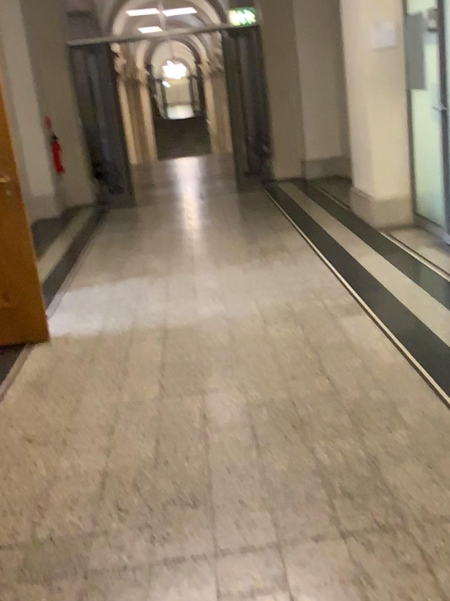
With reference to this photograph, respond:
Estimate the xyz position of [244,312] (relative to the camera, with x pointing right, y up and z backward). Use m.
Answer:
(0.12, -0.08, -4.52)

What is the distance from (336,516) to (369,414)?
29.1 inches

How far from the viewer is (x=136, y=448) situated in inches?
117

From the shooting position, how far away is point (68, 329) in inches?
182

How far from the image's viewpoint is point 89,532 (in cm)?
245

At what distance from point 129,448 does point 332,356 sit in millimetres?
1208

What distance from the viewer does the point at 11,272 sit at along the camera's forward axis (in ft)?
14.2

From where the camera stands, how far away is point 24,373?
3.97m

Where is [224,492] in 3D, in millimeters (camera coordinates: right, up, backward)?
(-2, -677, -2584)

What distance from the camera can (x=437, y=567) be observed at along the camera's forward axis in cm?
209

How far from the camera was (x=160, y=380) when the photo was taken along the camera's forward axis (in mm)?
3654

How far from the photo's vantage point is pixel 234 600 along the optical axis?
2054mm

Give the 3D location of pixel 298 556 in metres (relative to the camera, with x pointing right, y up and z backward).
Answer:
(0.22, -0.77, -2.20)

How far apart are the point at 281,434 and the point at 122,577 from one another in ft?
3.13

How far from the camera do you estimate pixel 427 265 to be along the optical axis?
195 inches
